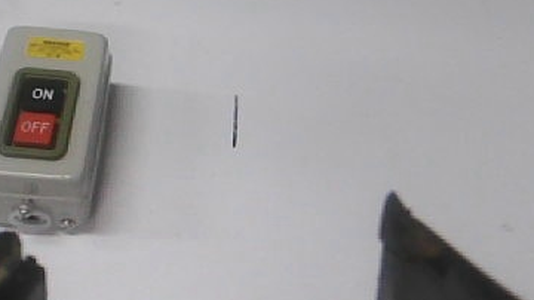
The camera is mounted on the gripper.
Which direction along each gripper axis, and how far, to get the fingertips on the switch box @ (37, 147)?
left: 78 mm, down: 80 mm and forward: 213 mm
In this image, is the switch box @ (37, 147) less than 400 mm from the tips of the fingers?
yes
